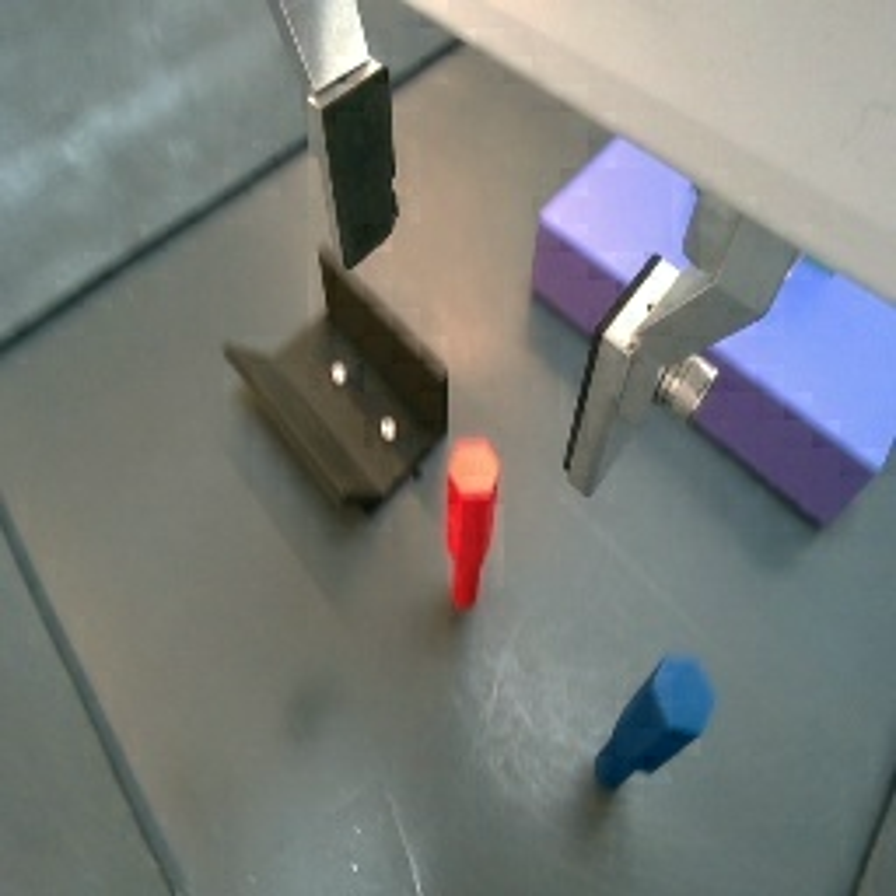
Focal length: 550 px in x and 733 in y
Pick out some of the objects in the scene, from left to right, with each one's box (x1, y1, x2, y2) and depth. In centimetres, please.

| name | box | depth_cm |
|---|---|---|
| black metal bracket | [224, 252, 448, 511] | 37.4 |
| red hexagonal peg | [448, 438, 500, 609] | 23.7 |
| purple rectangular block | [532, 140, 896, 525] | 31.2 |

